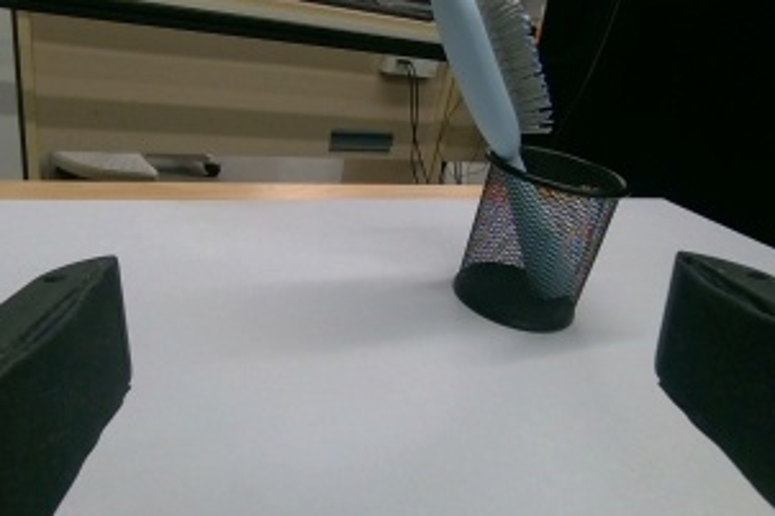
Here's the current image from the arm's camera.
In reality, the cup at pixel (547, 206) is 3.0 in wide.
Along the camera's viewing axis, the cup at pixel (547, 206) is 12.6 in out.
The brush appears at a camera distance of 11.5 in.
